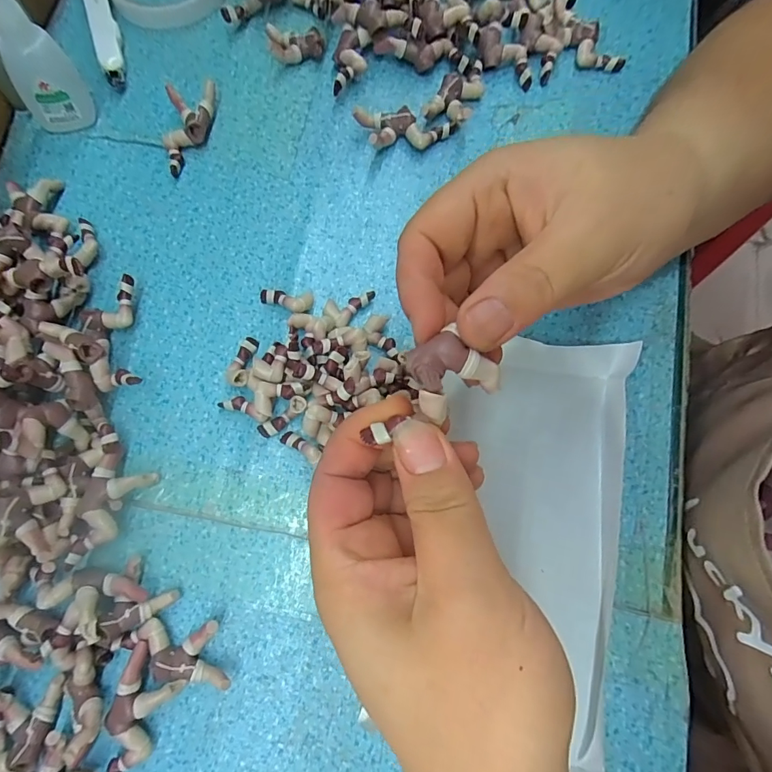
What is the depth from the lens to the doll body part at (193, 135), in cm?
26.0
